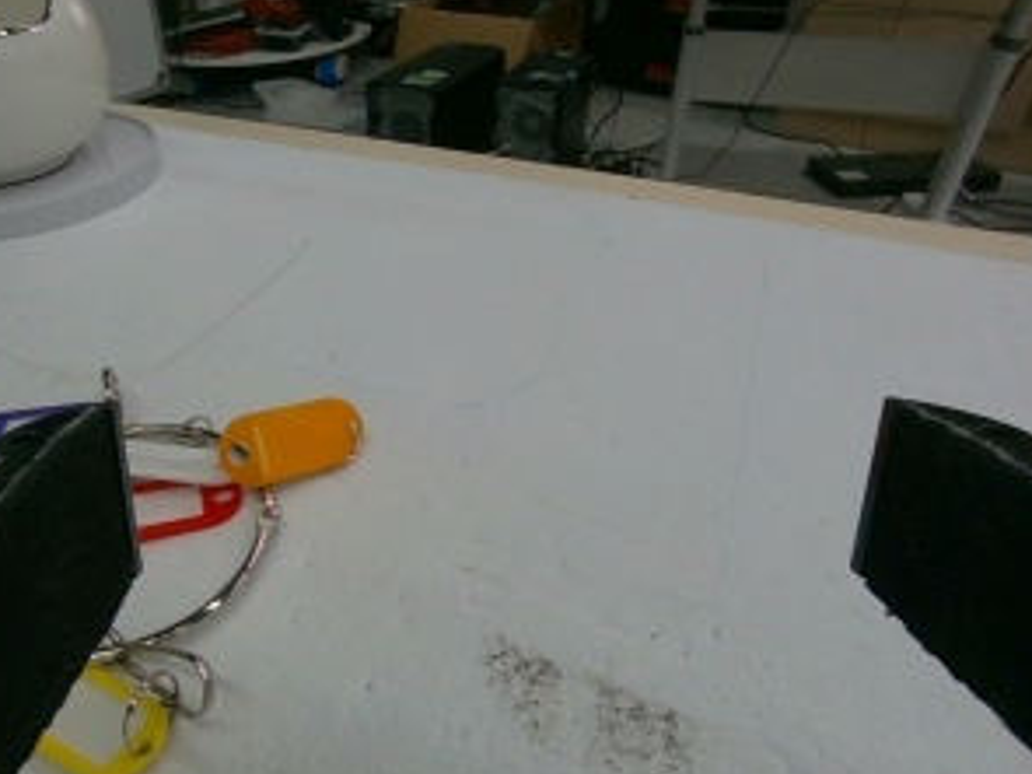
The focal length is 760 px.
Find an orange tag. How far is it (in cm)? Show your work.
Position in the image: (292, 443)
Endpoints: (221, 461), (359, 422)
Apparent size = sqrt((359 - 221)^2 + (461 - 422)^2) = 143 px
Real size: about 4.4 cm
Distance = focal length * real size / apparent size = 760 * 4.4 / 143 = 23.4 cm
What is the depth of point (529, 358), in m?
0.29
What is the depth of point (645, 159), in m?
2.11
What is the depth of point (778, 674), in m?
0.18
